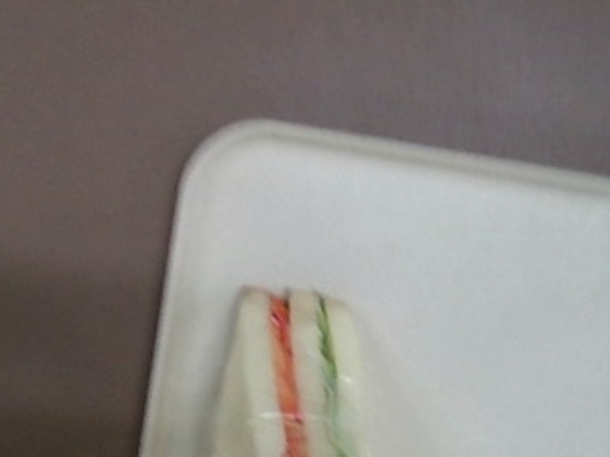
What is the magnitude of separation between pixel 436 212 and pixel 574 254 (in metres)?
0.06

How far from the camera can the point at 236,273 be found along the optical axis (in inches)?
13.39

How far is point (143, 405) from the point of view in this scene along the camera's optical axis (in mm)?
343

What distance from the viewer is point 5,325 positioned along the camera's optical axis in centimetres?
33.6

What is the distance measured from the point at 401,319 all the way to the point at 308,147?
84 millimetres

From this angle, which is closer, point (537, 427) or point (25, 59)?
point (25, 59)

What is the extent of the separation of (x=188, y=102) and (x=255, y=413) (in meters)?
0.13

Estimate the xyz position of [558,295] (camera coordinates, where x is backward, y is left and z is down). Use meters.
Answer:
(-0.352, -0.108, 0.030)

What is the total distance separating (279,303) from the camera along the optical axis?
0.34m

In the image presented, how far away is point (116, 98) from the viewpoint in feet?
1.10

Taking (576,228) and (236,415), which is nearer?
(236,415)

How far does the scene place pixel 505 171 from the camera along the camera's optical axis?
0.35m

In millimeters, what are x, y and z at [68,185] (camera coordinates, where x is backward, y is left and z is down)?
(-335, 102, -18)

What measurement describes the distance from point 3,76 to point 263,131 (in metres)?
0.11

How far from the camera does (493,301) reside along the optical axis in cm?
35.0

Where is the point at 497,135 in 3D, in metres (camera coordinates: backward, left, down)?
(-0.348, -0.079, -0.037)

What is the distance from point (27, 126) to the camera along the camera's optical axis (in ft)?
1.09

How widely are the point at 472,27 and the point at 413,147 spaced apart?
0.172 feet

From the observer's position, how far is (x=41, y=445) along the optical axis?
341mm

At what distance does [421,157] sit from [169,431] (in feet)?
0.53
